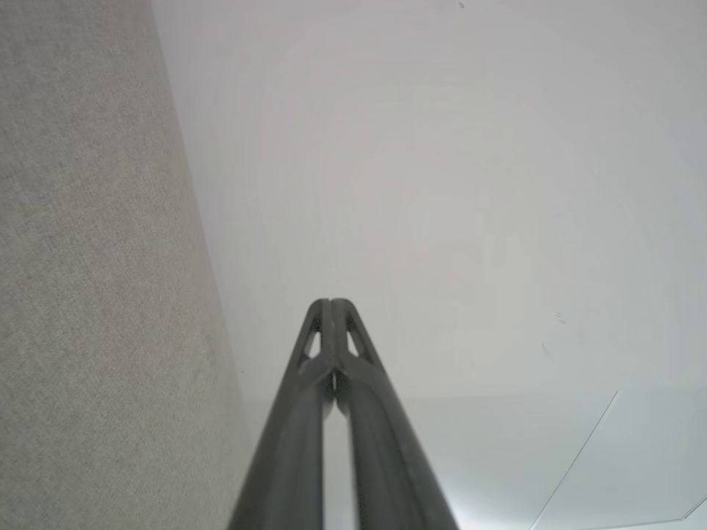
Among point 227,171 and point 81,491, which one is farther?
point 227,171

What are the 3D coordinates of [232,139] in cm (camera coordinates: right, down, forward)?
(-18.1, -18.9, 52.5)

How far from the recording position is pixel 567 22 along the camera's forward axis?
43.0cm

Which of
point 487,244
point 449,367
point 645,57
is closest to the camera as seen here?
point 645,57

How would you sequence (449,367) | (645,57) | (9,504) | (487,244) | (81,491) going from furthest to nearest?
(449,367), (487,244), (645,57), (81,491), (9,504)

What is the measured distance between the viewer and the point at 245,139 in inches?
20.69

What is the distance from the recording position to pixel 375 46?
460 mm

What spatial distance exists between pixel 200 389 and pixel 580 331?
70.1 cm

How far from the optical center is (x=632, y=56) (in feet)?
1.448

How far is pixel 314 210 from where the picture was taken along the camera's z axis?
596 mm

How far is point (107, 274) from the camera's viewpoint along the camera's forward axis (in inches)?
8.30

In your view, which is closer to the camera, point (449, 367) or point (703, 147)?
point (703, 147)

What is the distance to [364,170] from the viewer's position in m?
0.555

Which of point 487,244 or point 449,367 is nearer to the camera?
point 487,244

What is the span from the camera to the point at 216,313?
1.293 ft

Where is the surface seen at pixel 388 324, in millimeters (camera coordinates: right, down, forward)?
(69, 117, 728)

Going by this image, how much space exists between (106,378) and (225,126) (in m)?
0.413

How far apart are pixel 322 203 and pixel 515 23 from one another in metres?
0.352

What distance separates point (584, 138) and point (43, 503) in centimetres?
65.4

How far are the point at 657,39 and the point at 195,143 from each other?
62.1cm

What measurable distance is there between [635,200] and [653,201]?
27 millimetres

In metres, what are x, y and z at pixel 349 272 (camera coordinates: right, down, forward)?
(-0.008, 0.013, 0.665)

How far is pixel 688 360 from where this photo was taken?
2.477 ft
